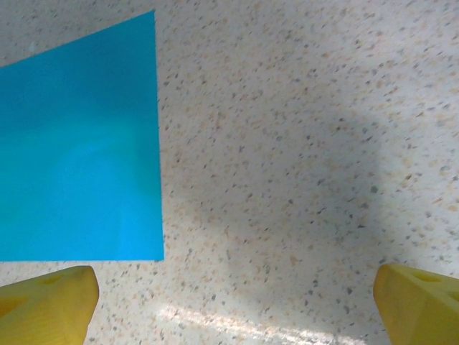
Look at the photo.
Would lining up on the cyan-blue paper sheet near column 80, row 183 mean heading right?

Nope

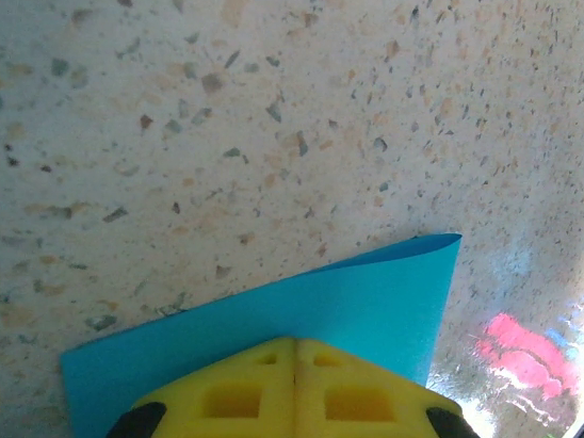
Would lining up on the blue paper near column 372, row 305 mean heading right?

Yep

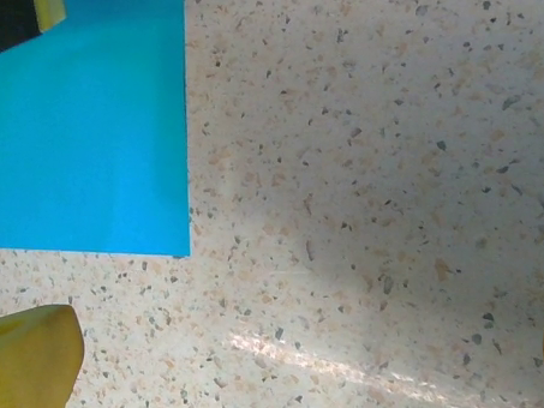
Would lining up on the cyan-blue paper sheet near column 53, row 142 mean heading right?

Nope

